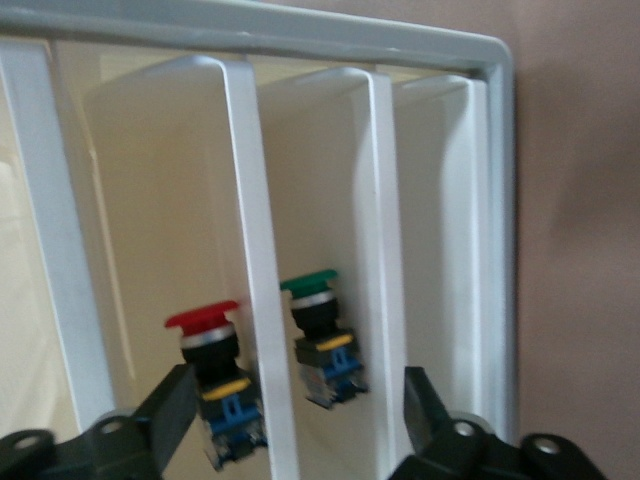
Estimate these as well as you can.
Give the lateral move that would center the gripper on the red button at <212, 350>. left 4.6 centimeters
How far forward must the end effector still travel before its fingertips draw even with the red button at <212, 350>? 3.2 centimeters
